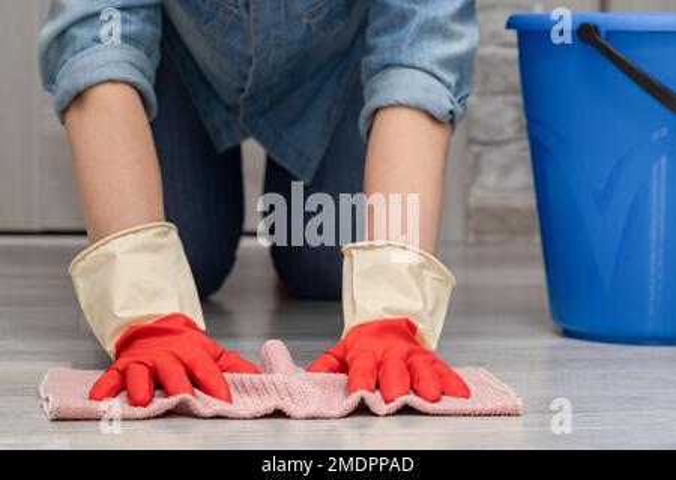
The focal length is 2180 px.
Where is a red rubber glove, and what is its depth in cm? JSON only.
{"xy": [169, 363], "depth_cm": 222.5}
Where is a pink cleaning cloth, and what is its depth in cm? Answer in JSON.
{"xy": [274, 395], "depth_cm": 223.8}
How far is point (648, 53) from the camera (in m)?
2.64
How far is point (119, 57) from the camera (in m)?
2.43
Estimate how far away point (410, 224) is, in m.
2.38
